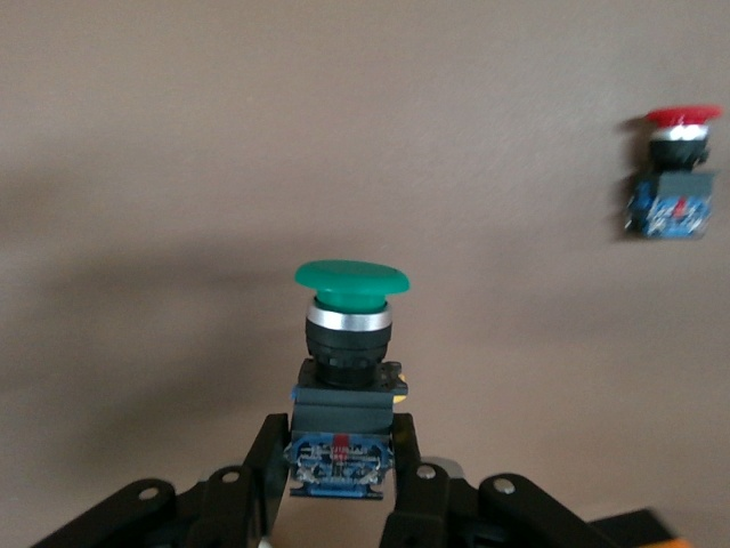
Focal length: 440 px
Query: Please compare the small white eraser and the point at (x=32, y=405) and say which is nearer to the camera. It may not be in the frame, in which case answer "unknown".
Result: unknown
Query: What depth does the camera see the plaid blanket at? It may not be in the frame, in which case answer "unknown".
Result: unknown
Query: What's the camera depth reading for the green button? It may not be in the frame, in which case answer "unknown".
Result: 14.0 cm
